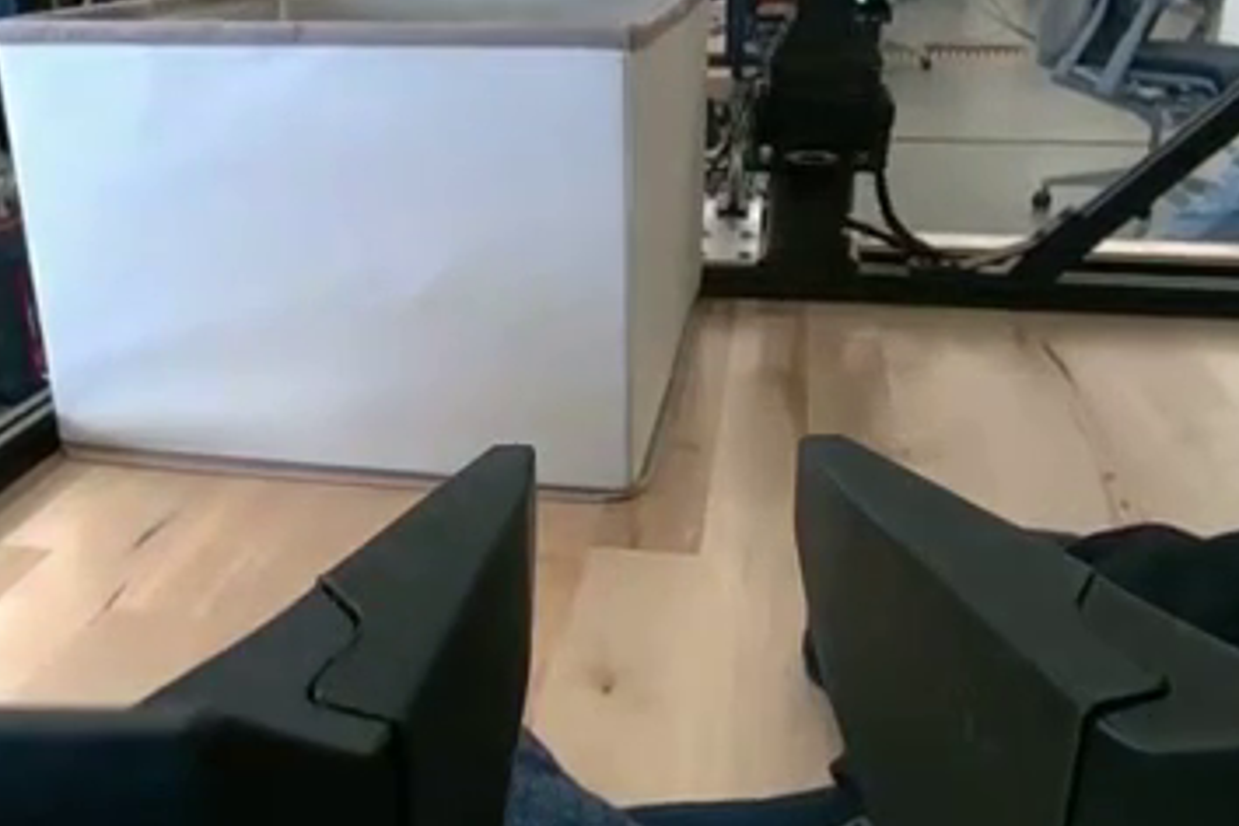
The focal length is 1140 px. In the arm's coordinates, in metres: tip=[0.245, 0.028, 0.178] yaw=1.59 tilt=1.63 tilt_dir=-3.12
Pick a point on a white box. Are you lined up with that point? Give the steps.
White box: pixel (362, 173)
Where the gripper would land, going straight down: below the picture
Error right in the picture ≈ -0.101 m
Error up in the picture ≈ 0.371 m
Picture right, in the arm's axes = (cos(yaw), sin(yaw)) = (cos(1.59), sin(1.59)) = (-0.019, 1.000)
Picture up, in the arm's axes = (-sin(yaw), cos(yaw)) = (-1.000, -0.019)
Move = error right · picture right + error up · picture up = -0.101 · (-0.019, 1.000) + 0.371 · (-1.000, -0.019) = (-0.369, -0.108) m
Target = tip + move = (0.245, 0.028) + (-0.369, -0.108) = (-0.124, -0.080) m
Length of the move = √((-0.369)² + (-0.108)²) = 0.384 m
Lined up (within 0.02 m)? 0.384 ≥ 0.02, so no
